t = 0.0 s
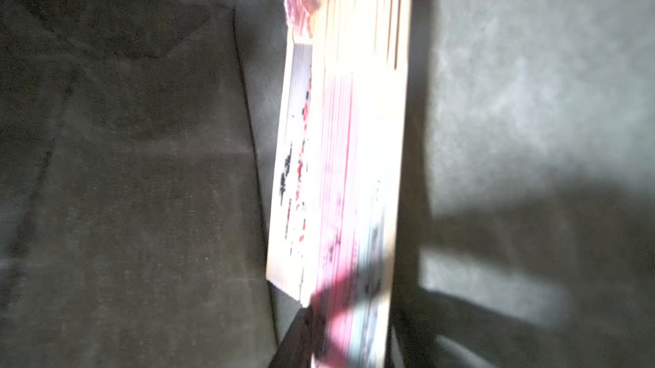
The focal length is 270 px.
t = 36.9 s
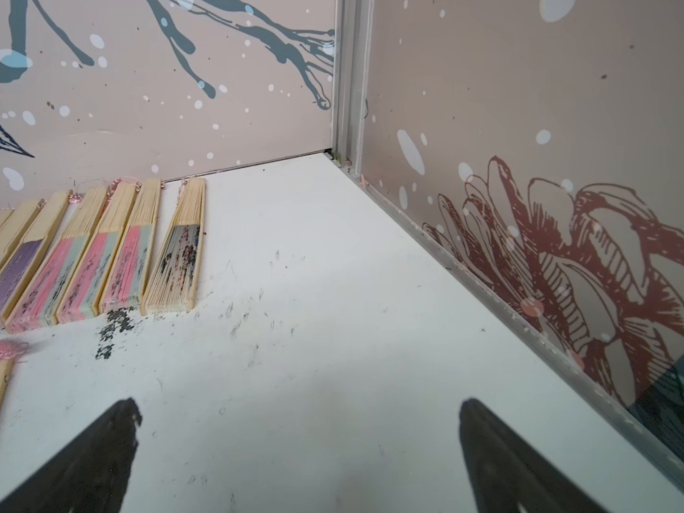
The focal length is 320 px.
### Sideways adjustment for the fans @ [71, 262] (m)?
left: 0.21

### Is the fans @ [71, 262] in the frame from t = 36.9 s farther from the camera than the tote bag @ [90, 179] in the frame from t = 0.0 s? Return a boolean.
true

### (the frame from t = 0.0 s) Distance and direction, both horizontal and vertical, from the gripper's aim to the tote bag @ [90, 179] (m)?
left: 0.11, then up: 0.03

